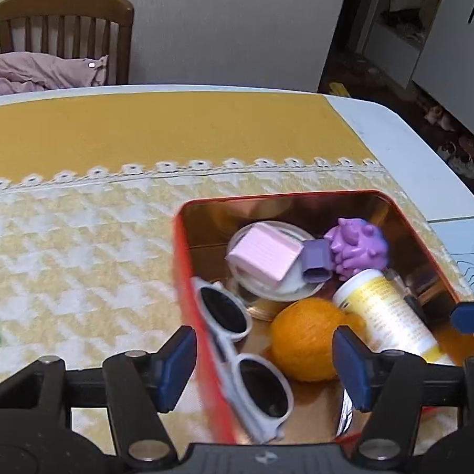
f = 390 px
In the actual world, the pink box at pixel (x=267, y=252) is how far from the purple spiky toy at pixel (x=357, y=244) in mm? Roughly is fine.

about 70 millimetres

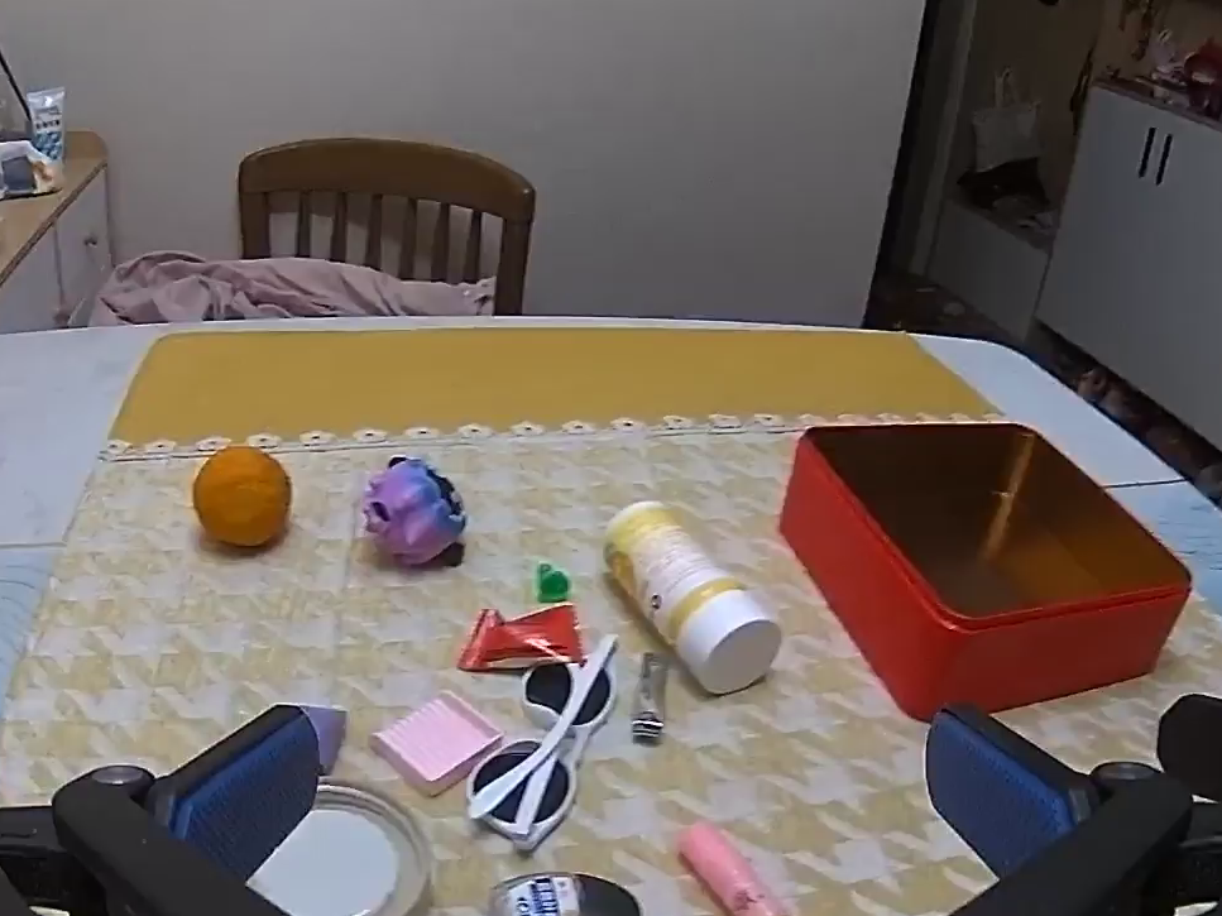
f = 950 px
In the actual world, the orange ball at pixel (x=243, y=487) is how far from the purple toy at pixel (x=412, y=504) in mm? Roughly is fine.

about 93 millimetres

